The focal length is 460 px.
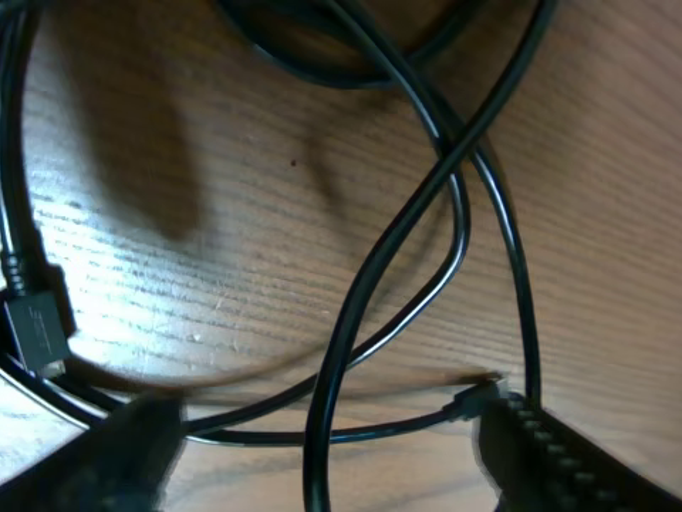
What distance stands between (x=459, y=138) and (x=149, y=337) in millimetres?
98

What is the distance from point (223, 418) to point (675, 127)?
0.567ft

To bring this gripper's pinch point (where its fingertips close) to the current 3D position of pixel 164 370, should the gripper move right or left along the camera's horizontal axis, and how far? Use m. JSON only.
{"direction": "left", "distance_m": 0.049}

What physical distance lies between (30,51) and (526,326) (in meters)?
0.166

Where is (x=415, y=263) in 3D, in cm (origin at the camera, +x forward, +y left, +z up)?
(14.3, -2.3, -0.2)

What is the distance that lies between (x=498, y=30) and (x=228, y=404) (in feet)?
0.432

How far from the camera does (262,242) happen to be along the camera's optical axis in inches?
4.82

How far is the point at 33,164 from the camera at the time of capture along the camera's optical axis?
0.315ft

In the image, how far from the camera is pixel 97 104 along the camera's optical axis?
0.312 ft

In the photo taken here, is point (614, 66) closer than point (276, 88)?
No

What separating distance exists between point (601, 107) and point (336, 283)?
9.4 centimetres

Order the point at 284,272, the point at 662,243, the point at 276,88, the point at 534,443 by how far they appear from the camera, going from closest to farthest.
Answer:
the point at 534,443
the point at 276,88
the point at 284,272
the point at 662,243

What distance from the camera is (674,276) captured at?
0.190 meters

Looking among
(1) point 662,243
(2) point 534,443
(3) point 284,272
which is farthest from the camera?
(1) point 662,243

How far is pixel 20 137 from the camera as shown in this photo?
0.093 metres

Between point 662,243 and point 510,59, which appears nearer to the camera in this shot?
point 510,59

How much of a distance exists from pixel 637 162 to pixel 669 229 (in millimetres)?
40

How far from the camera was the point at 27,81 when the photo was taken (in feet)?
0.292

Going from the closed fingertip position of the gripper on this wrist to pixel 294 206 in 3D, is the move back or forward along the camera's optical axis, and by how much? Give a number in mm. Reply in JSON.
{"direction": "forward", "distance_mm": 26}

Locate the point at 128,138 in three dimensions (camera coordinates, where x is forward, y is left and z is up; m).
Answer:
(0.100, 0.047, 0.026)

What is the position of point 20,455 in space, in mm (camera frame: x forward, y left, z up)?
(131, 93, -58)

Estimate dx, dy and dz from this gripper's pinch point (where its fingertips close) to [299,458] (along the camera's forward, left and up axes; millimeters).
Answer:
(74, 13, -41)

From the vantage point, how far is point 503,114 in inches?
5.02

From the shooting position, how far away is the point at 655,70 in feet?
0.449

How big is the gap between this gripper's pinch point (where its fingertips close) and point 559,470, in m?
0.043

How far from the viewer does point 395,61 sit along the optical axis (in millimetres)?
106

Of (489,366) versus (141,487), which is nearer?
(141,487)
